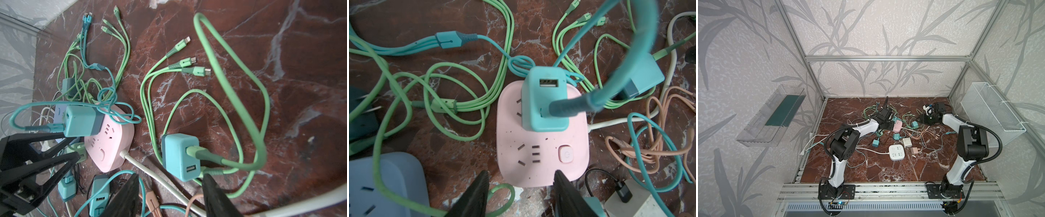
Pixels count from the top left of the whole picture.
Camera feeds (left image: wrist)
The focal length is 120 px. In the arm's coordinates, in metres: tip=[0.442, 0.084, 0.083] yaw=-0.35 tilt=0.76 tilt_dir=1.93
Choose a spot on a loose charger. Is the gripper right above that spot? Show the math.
Loose charger: pixel (178, 156)
Spot straight below the gripper: (184, 166)
Offset right in the picture ≈ -0.005 m
Offset up in the picture ≈ 0.009 m
Picture right, in the arm's axes = (cos(yaw), sin(yaw)) = (cos(-0.35), sin(-0.35)) = (0.939, -0.343)
Picture up, in the arm's axes = (-sin(yaw), cos(yaw)) = (0.343, 0.939)
Move = offset right · picture right + offset up · picture up = -0.005 · (0.939, -0.343) + 0.009 · (0.343, 0.939) = (-0.002, 0.010) m
Target = tip + move = (0.442, 0.084) + (-0.002, 0.010) = (0.440, 0.094) m
Distance to move = √((-0.002)² + 0.010²) = 0.010 m
Lined up (within 0.02 m)? 0.010 < 0.02, so yes
